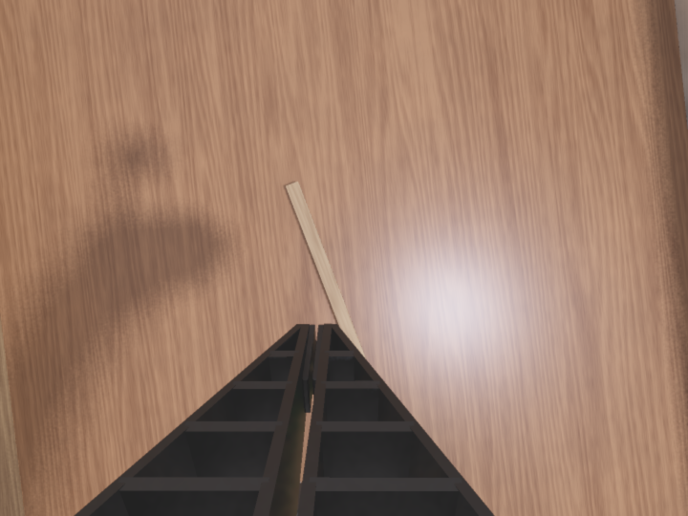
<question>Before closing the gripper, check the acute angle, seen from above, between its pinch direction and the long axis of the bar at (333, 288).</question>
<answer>about 70 deg</answer>
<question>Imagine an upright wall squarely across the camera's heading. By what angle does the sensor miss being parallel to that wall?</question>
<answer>about 89 deg</answer>
